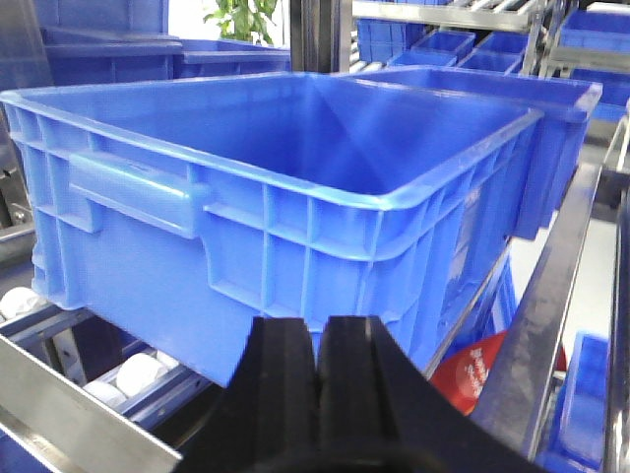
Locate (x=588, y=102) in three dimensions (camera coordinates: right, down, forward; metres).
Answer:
(0.328, -0.140, 0.585)

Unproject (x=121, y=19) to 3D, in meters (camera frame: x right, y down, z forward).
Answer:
(-0.353, -0.377, 0.925)

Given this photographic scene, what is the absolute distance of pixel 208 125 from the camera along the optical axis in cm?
52.3

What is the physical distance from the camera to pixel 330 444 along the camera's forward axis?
0.075 meters

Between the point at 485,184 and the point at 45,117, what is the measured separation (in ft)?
1.108

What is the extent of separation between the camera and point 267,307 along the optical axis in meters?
0.267

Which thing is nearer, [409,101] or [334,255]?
[334,255]

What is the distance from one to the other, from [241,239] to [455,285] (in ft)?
0.815

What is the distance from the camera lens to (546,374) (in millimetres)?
339

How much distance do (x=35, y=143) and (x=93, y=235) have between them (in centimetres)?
7.3

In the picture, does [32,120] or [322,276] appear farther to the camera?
[32,120]

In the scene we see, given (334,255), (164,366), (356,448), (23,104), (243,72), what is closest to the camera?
(356,448)

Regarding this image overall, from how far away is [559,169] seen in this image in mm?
572

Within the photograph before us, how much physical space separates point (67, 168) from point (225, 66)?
609 mm

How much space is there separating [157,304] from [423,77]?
62.4 cm

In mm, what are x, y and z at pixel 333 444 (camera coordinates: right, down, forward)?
(3, 34, 75)

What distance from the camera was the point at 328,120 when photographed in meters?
0.673

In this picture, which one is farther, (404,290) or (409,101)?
(409,101)

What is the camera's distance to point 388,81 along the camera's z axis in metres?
0.796

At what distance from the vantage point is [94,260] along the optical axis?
1.177 feet

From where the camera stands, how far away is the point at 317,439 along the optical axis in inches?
3.00

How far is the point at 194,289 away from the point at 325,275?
9.8 centimetres

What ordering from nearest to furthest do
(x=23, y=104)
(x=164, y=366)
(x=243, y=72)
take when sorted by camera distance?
(x=23, y=104)
(x=164, y=366)
(x=243, y=72)
